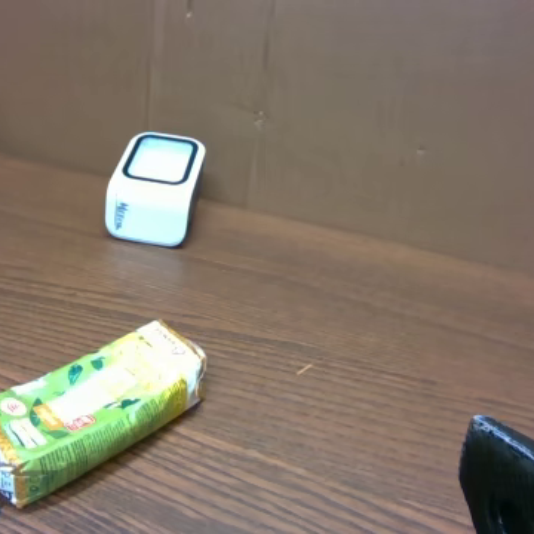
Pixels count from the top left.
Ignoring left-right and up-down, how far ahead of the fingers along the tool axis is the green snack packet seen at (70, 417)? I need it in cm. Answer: 13.5 cm
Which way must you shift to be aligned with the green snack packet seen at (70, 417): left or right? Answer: left
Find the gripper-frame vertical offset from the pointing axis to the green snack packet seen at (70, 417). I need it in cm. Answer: down by 11.7 cm
